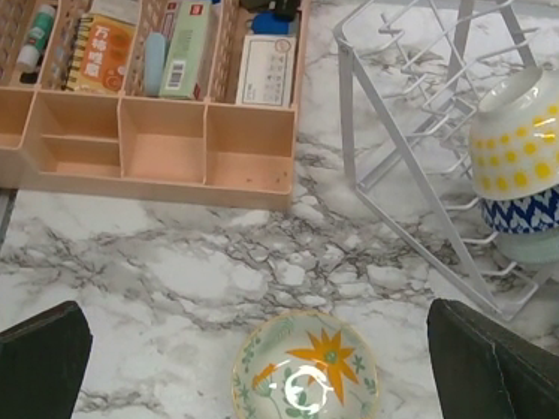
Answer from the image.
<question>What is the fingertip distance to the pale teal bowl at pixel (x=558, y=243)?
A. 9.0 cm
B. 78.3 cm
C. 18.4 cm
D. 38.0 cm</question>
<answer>D. 38.0 cm</answer>
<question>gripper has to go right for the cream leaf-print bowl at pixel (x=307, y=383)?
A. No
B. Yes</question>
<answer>B. Yes</answer>
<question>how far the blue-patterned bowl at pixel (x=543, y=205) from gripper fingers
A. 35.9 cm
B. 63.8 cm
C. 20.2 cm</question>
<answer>A. 35.9 cm</answer>
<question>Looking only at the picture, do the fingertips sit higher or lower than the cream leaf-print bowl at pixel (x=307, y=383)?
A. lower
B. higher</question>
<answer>B. higher</answer>
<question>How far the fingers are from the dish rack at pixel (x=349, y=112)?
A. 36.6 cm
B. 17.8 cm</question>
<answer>A. 36.6 cm</answer>
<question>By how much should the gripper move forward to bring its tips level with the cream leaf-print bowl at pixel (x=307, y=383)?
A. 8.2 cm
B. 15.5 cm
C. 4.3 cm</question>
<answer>B. 15.5 cm</answer>
